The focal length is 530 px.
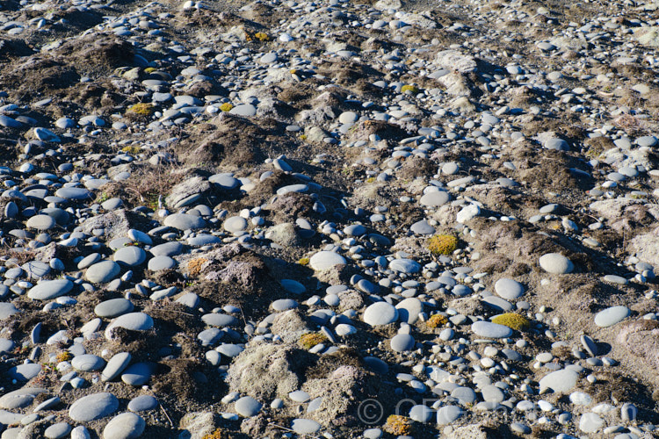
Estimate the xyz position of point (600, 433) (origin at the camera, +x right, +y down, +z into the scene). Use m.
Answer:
(1.87, 1.48, 3.63)

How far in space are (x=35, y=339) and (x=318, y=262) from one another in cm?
257

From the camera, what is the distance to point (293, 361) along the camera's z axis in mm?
4152

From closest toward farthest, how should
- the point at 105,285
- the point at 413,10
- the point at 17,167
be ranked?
the point at 105,285
the point at 17,167
the point at 413,10

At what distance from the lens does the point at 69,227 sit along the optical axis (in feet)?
18.9

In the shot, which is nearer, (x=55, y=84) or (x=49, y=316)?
(x=49, y=316)

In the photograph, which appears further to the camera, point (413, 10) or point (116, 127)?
point (413, 10)

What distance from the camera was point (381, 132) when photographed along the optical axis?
7660 millimetres

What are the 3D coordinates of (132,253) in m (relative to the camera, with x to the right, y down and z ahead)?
(-1.96, 0.34, 5.24)

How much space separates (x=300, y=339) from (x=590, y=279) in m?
2.81

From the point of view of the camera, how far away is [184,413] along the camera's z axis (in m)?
3.77

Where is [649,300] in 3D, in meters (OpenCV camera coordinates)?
(2.91, 0.74, 4.78)

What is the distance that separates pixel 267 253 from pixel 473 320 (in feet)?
7.07

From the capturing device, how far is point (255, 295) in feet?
16.1

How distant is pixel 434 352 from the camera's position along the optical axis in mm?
4379

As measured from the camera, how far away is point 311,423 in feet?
12.0

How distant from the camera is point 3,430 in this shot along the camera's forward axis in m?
3.55

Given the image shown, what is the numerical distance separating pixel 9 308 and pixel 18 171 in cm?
271

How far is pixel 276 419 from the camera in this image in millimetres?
3711

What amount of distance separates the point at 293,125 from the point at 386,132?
142 cm

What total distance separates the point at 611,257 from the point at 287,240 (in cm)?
339

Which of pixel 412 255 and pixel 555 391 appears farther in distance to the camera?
pixel 412 255

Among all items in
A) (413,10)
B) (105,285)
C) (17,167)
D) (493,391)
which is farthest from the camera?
(413,10)
